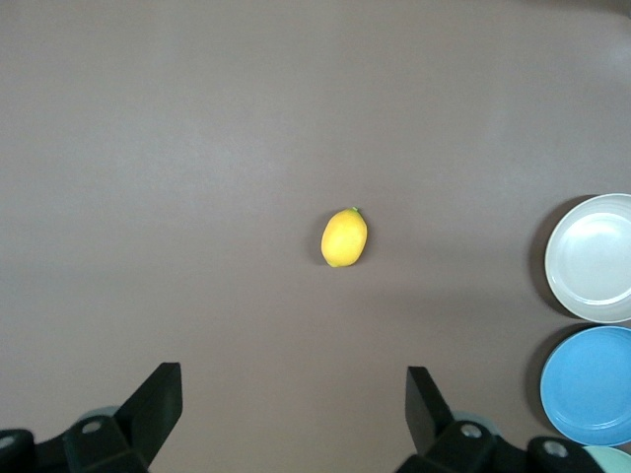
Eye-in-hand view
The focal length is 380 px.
1. What's the grasp width for the lemon?
2.5 inches
2. Depth estimate for the blue plate seen at (x=586, y=378), please.
23.9 inches
